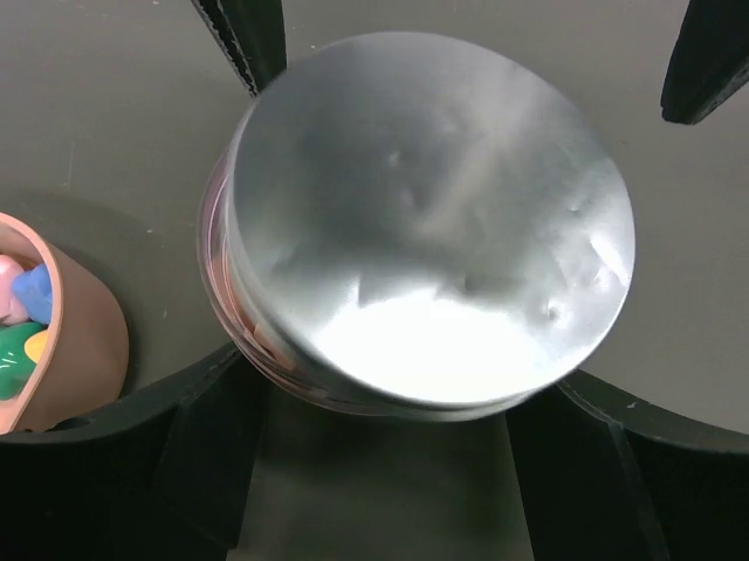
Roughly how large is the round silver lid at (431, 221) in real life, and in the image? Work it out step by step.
True size ≈ 7.4 cm
Opposite edges: (239, 144), (623, 298)
Size in pixels = √((623 - 239)² + (298 - 144)²) = 414 px
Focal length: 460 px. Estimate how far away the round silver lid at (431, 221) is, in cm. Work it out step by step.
Depth = focal length · true size / size in pixels = 460 · 7.4 / 414 = 8.2 cm
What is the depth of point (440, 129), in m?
0.087
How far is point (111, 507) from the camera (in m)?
0.064
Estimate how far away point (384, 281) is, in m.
0.077
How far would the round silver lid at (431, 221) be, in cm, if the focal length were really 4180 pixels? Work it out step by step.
Depth = focal length · true size / size in pixels = 4180 · 7.4 / 414 = 74.7 cm
